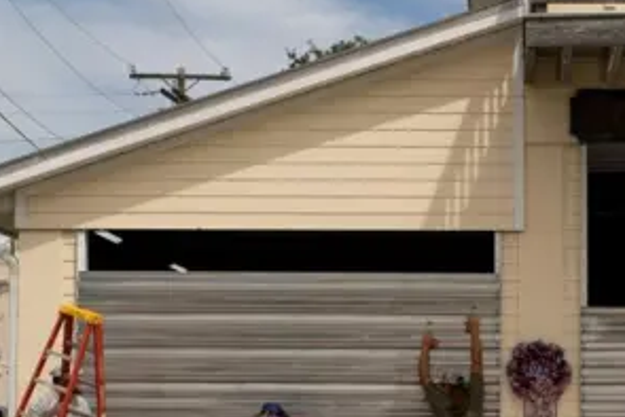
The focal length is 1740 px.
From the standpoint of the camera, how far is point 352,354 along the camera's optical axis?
13693 mm

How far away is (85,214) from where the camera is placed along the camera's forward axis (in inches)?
547

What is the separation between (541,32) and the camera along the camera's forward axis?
1289 centimetres

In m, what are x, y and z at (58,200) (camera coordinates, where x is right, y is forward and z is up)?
(-2.04, 13.92, 0.07)

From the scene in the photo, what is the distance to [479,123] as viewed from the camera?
13764 millimetres

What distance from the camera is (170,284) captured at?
13892mm

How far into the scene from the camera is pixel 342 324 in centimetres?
1372

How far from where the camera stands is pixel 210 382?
13754 mm

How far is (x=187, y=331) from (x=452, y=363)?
83.0 inches

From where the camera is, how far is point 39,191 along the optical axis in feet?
45.7

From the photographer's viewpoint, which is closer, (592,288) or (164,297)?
(164,297)

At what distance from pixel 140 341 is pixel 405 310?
2.12 meters

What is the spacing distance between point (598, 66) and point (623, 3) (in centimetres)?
62

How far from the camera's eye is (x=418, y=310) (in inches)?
538

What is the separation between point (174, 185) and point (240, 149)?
23.5 inches

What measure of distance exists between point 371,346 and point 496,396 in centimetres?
105

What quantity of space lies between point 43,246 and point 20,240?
21 centimetres

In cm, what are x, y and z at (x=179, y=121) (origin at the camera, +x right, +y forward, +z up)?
(-105, 1361, 68)

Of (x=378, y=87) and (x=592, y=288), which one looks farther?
(x=592, y=288)

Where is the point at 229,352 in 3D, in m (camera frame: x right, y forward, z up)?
(-0.65, 13.80, -1.14)
